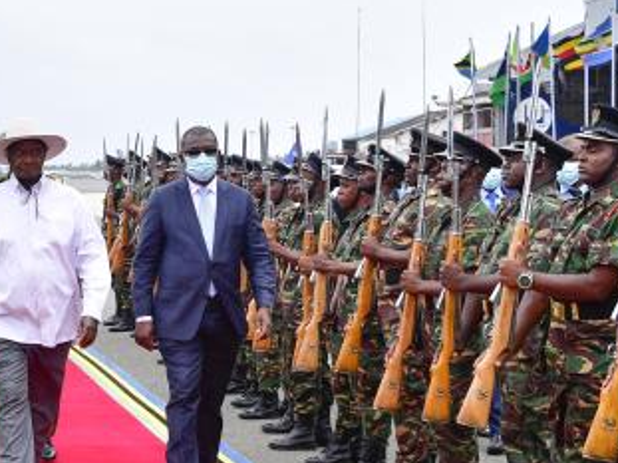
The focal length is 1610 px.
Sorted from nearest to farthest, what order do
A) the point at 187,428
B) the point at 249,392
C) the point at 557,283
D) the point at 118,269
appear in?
the point at 557,283, the point at 187,428, the point at 249,392, the point at 118,269

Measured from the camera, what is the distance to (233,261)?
936cm

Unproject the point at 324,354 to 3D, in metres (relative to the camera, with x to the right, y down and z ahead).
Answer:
(0.11, 0.87, 11.43)

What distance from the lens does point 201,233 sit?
9.34 metres

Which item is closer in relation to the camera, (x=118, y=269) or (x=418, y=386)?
(x=418, y=386)

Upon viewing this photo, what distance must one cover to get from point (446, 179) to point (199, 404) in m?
2.14

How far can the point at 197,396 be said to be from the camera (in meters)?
9.12

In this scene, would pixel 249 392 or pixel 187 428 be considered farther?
pixel 249 392

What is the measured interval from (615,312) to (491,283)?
1122 mm

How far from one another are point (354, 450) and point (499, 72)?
10.4m

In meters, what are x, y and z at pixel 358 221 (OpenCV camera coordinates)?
(0.34, -0.07, 11.26)

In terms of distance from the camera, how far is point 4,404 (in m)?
8.52

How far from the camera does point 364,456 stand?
10.0 meters

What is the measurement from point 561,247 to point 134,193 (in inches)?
569

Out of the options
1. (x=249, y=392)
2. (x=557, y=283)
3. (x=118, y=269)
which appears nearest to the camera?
(x=557, y=283)

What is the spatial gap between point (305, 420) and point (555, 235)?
4.32 meters

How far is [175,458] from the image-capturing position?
8852 mm

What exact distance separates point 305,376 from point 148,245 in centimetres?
271

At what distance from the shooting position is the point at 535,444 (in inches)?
311

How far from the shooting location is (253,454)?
11.2m

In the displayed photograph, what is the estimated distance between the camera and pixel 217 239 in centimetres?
936

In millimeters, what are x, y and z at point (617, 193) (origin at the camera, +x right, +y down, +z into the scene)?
(1426, -173, 7614)

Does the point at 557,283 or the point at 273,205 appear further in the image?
the point at 273,205
